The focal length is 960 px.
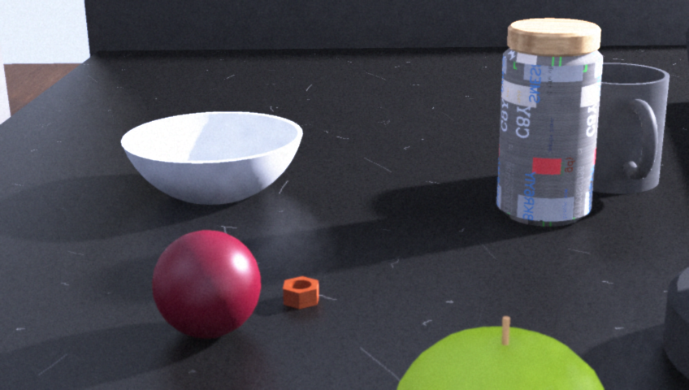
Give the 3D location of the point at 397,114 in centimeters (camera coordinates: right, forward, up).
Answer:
(5.1, 93.1, 7.7)

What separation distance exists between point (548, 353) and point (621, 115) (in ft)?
1.285

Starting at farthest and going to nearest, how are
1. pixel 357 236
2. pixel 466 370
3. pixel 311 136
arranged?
1. pixel 311 136
2. pixel 357 236
3. pixel 466 370

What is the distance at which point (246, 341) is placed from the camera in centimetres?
50.8

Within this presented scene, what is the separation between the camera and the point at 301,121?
3.000 ft

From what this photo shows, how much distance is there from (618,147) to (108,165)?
40.6 cm

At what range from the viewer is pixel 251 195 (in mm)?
706

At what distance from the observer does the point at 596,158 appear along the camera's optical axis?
70.9 centimetres

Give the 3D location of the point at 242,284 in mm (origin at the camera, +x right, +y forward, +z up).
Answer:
(-52, 490, -46)

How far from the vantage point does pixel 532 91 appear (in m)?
0.621

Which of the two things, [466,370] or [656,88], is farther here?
[656,88]

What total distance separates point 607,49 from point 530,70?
0.635 meters

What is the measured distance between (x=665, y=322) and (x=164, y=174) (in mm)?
350

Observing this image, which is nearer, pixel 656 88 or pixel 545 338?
pixel 545 338

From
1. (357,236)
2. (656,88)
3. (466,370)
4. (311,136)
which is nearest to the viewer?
(466,370)

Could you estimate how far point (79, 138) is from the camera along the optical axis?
0.872 metres

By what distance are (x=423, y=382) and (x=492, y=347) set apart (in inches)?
1.08

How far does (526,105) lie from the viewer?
62.7 cm

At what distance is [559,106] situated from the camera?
24.39 inches

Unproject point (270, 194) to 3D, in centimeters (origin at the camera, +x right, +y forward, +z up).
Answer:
(-5.6, 72.3, 0.0)

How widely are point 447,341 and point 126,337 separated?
222 mm

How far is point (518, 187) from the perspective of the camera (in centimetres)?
64.8
